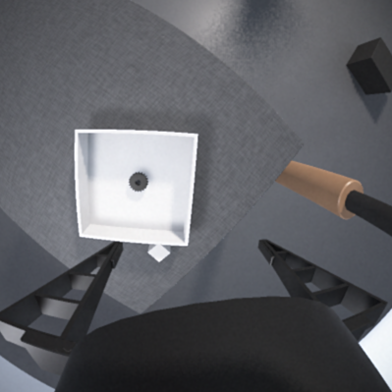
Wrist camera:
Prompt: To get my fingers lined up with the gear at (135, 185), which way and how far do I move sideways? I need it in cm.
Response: 7.5 to the left

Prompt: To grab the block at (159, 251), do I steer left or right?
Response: left

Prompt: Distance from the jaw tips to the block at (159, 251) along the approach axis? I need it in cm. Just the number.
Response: 20.9

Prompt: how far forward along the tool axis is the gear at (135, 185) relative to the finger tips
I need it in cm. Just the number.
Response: 22.0

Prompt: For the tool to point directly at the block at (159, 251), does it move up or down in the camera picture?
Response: down

